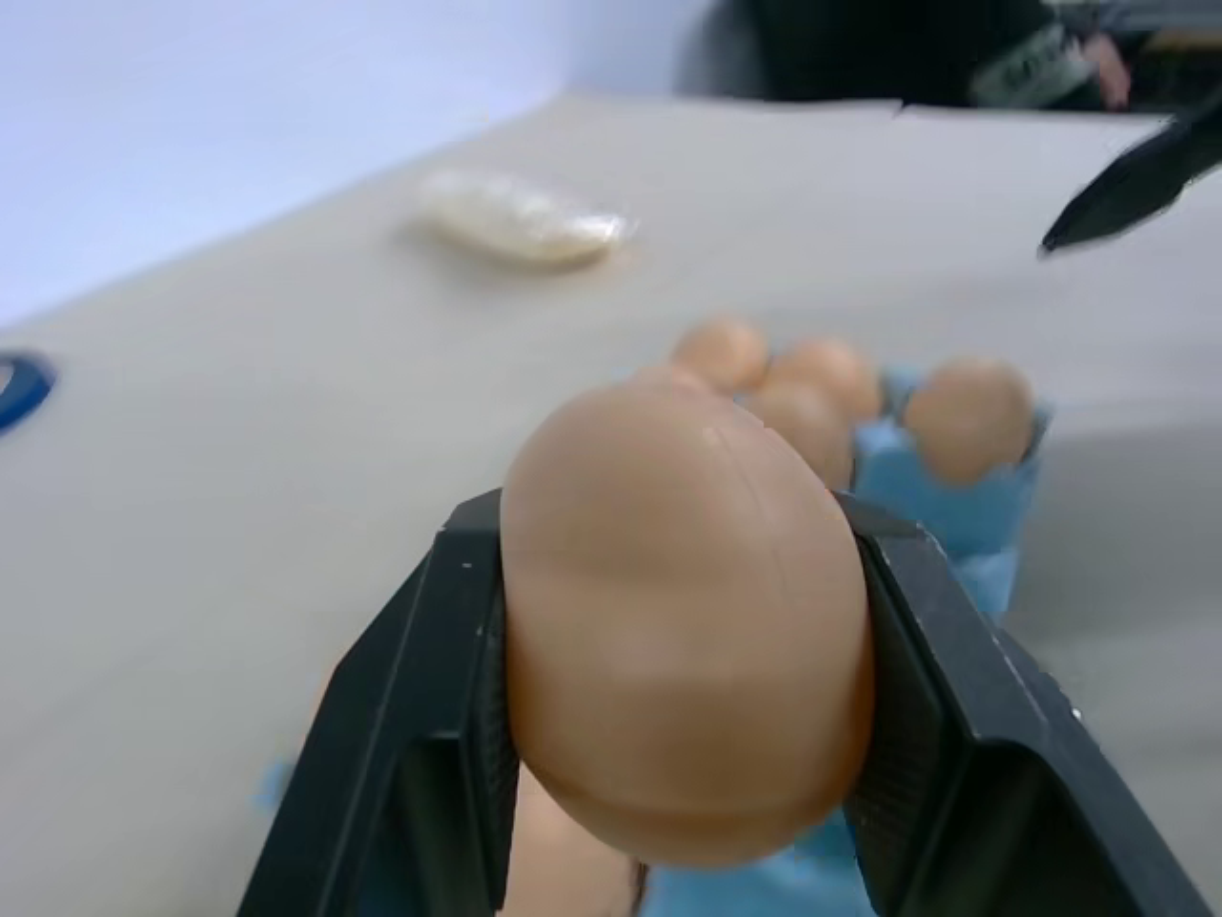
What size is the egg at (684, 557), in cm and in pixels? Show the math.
Physical size ~ 4.5 cm
Edge pixels: (678, 390), (696, 863)
Size in pixels = sqrt((696 - 678)**2 + (863 - 390)**2) = 473 px
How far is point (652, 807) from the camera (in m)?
0.066
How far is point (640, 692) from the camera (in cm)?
6.5
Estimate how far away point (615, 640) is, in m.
0.067
